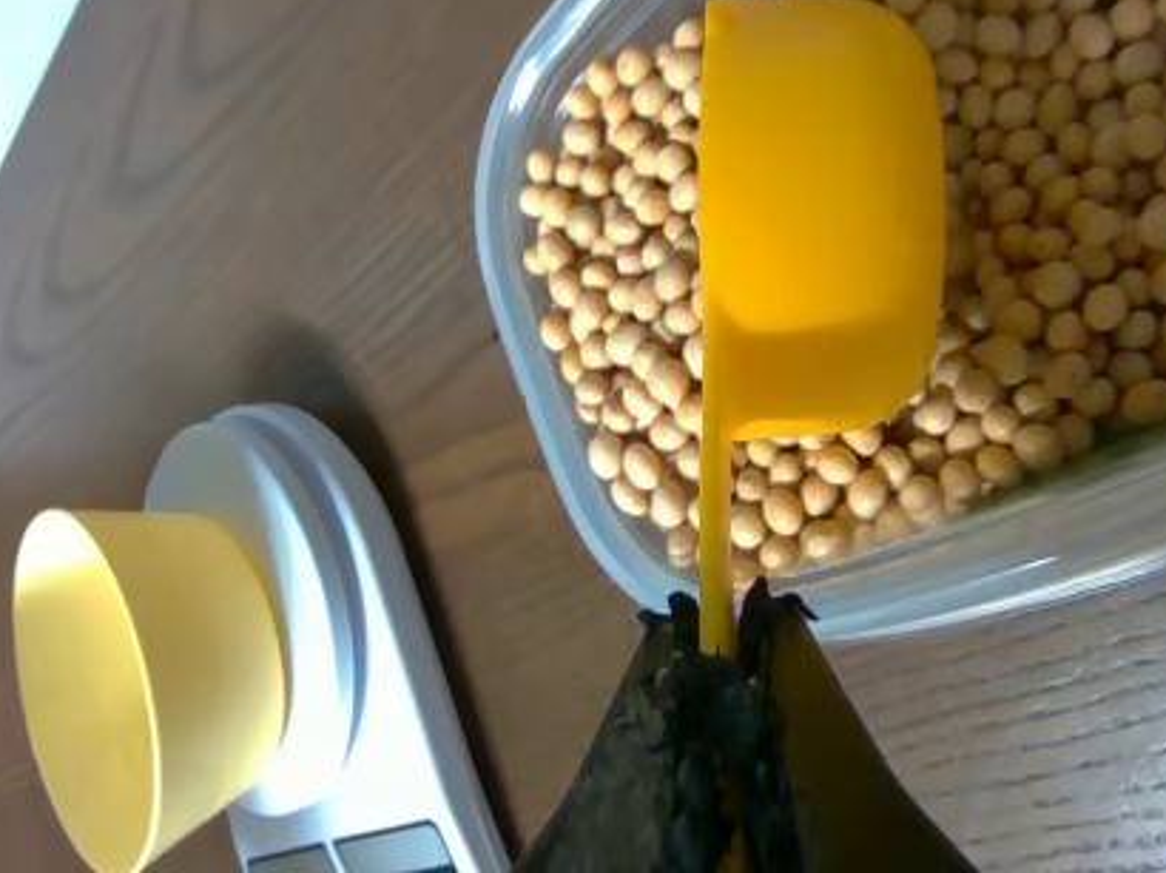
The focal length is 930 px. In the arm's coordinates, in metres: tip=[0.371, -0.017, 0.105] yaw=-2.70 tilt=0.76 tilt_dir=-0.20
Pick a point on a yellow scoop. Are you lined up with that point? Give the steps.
Yellow scoop: pixel (814, 189)
Where the gripper would land, going straight down: (889, 604)
Error right in the image ≈ 0.005 m, after correcting for the viewing angle (in raw pixels, the point is left of the landing spot)
Error up in the image ≈ 0.054 m
Image right, in the arm's axes = (cos(yaw), sin(yaw)) = (cos(-2.70), sin(-2.70)) = (-0.904, -0.427)
Image up, in the arm's axes = (-sin(yaw), cos(yaw)) = (0.427, -0.904)
Move = error right · image right + error up · image up = 0.005 · (-0.904, -0.427) + 0.054 · (0.427, -0.904) = (0.019, -0.051) m
Goal = tip + move = (0.371, -0.017) + (0.019, -0.051) = (0.390, -0.068) m
Length of the move = √(0.019² + (-0.051)²) = 0.054 m
Lined up (within 0.02 m)? 0.054 ≥ 0.02, so no
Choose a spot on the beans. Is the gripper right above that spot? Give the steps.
Beans: pixel (1164, 106)
Where the gripper would land, going straight down: (889, 604)
Error right in the image ≈ 0.030 m
Error up in the image ≈ 0.071 m
Image right, in the arm's axes = (cos(yaw), sin(yaw)) = (cos(-2.70), sin(-2.70)) = (-0.904, -0.427)
Image up, in the arm's axes = (-sin(yaw), cos(yaw)) = (0.427, -0.904)
Move = error right · image right + error up · image up = 0.030 · (-0.904, -0.427) + 0.071 · (0.427, -0.904) = (0.003, -0.077) m
Goal = tip + move = (0.371, -0.017) + (0.003, -0.077) = (0.374, -0.094) m
Length of the move = √(0.003² + (-0.077)²) = 0.077 m
Lined up (within 0.02 m)? 0.077 ≥ 0.02, so no
